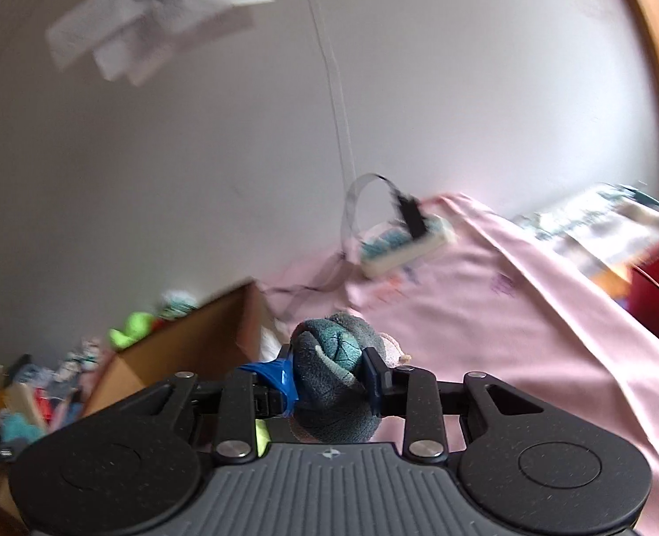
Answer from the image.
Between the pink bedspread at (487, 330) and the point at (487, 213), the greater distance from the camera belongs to the point at (487, 213).
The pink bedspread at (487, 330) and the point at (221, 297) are sixteen inches apart.
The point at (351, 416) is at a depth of four inches.
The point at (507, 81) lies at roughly twenty-five inches from the camera.
